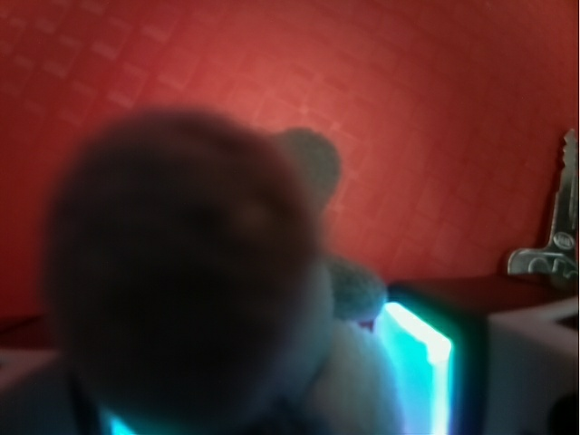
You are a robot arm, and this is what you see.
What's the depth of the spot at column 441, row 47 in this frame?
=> 75 millimeters
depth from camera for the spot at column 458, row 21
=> 75 millimeters
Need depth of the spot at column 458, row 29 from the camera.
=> 75 millimeters
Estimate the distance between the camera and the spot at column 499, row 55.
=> 77 millimeters
